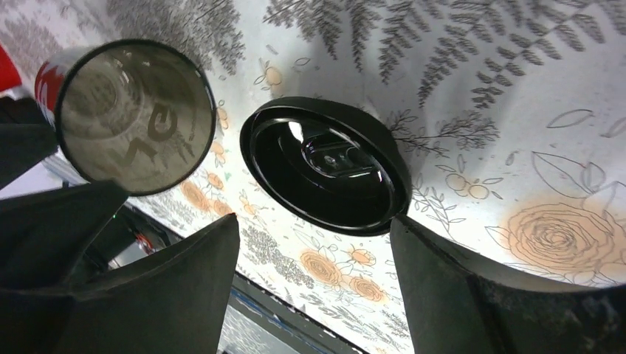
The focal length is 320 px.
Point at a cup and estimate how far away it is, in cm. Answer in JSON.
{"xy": [125, 99], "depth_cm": 17.8}
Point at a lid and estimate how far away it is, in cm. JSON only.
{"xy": [322, 158], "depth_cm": 16.1}
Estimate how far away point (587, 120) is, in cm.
10.5
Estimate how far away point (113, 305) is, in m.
0.058
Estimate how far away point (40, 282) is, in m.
0.125
